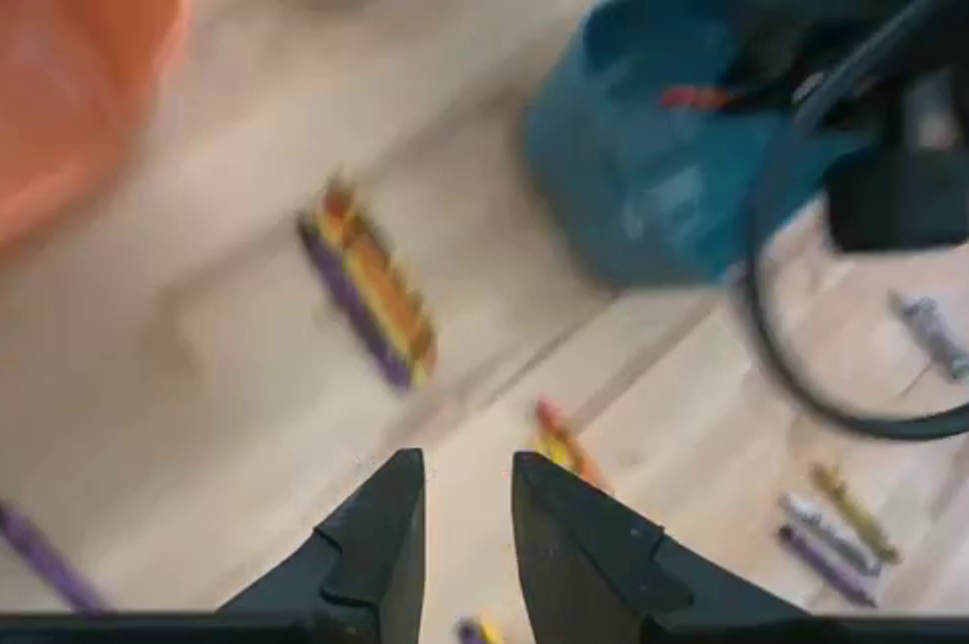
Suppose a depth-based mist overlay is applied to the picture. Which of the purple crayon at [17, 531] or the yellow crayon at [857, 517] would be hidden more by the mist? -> the yellow crayon
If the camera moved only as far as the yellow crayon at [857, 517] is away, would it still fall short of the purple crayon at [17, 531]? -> no
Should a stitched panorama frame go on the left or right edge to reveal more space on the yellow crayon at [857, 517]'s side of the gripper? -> right
